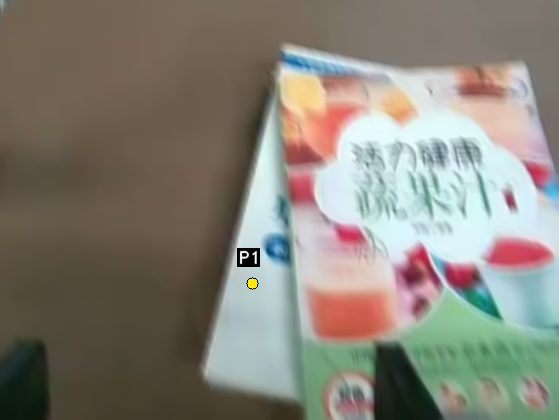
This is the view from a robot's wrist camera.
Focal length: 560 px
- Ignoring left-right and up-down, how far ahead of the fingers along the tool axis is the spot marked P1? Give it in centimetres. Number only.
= 17.0
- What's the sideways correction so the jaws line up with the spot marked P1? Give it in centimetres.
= right: 1.0
